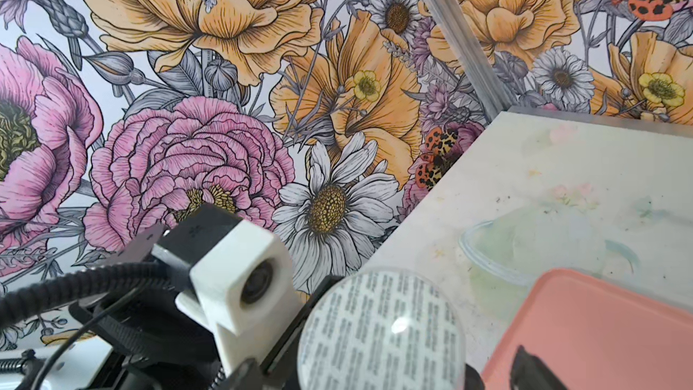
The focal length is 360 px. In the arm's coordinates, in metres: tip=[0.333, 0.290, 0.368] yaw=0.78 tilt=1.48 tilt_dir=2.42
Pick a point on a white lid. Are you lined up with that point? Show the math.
White lid: pixel (379, 360)
Going straight down, the gripper lands at: (392, 371)
Error right in the picture ~ -0.004 m
Error up in the picture ~ 0.004 m
Picture right, in the arm's axes = (cos(yaw), sin(yaw)) = (cos(0.78), sin(0.78)) = (0.711, 0.703)
Picture up, in the arm's axes = (-sin(yaw), cos(yaw)) = (-0.703, 0.711)
Move = error right * picture right + error up * picture up = -0.004 * (0.711, 0.703) + 0.004 * (-0.703, 0.711) = (-0.006, 0.000) m
New position = tip + move = (0.333, 0.290) + (-0.006, 0.000) = (0.327, 0.290) m
Length of the move = sqrt((-0.006)**2 + 0.000**2) = 0.006 m
Lined up (within 0.02 m)? 0.006 < 0.02, so yes
